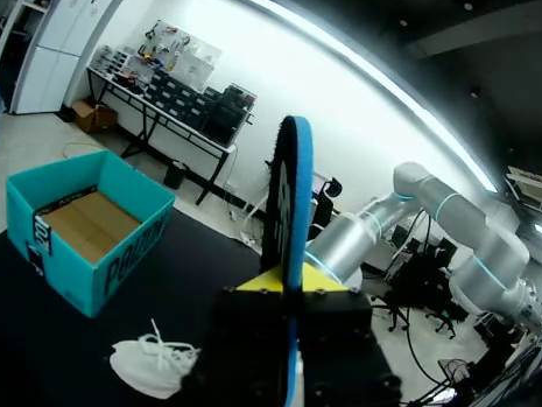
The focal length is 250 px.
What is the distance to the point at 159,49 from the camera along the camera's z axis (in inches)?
107.84

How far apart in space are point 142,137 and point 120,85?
2.715 ft

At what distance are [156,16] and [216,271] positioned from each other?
12.479 ft

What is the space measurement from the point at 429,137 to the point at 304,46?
234.9 centimetres

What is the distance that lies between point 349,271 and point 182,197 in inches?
103.55

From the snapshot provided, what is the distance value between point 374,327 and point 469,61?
3657mm

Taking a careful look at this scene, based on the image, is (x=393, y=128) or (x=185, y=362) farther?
(x=393, y=128)

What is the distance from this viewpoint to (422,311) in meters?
3.517

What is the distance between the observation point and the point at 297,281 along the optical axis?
9.5 cm

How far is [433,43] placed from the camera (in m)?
1.923

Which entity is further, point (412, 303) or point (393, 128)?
point (393, 128)

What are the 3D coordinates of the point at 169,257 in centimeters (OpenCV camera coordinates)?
(-29.9, 16.2, 67.2)

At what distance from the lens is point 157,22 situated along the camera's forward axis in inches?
102.42

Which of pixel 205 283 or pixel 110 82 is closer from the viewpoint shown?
pixel 205 283

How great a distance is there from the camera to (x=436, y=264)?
6.843 ft

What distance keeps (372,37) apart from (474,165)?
2648 mm

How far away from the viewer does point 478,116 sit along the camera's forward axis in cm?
278.2

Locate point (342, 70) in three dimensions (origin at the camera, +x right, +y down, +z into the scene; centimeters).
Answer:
(93.8, -177.2, 284.9)

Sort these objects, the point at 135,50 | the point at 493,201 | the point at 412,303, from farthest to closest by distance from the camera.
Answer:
the point at 493,201 > the point at 135,50 > the point at 412,303

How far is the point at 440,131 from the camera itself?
9.204 feet

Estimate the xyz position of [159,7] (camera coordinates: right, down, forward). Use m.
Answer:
(-1.793, -2.859, 2.535)

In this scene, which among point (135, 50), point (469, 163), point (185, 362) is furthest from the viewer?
point (469, 163)

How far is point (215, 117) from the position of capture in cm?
261.7
